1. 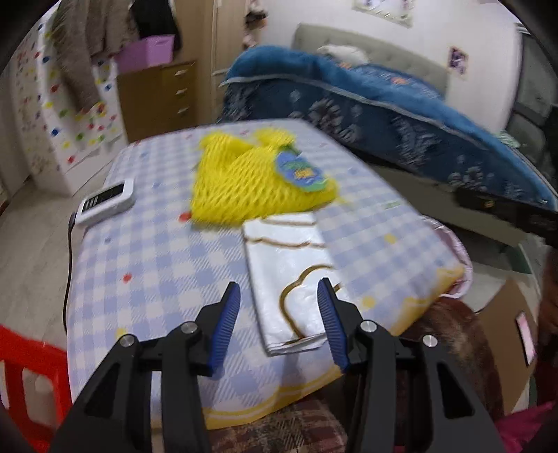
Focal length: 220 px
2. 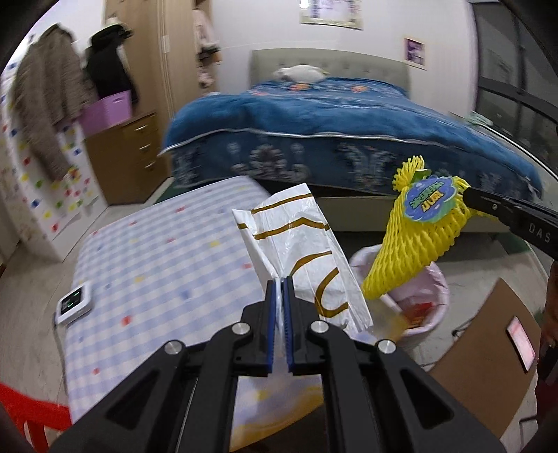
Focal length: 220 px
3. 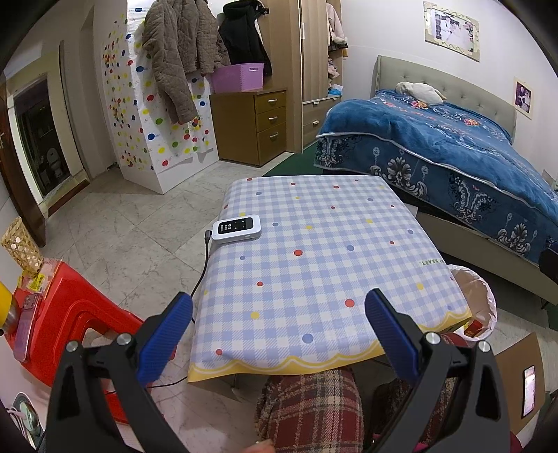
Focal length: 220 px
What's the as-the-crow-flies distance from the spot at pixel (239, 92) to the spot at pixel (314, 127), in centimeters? 82.8
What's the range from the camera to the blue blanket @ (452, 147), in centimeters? 51.4
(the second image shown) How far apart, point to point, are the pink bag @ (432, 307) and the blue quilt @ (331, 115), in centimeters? 57.2
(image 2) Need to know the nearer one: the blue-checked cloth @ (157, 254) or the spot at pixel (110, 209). blue-checked cloth @ (157, 254)
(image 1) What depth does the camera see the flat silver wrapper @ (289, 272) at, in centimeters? 17.2
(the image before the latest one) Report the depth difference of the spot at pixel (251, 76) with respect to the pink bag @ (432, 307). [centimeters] 156.3
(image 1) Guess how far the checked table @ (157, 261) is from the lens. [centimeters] 17.7
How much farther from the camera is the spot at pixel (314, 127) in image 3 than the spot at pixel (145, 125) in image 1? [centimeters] 66.7
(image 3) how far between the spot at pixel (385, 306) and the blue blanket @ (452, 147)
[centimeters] 77.7
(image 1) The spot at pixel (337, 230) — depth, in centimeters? 22.4
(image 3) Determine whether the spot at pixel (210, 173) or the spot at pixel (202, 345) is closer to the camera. spot at pixel (202, 345)
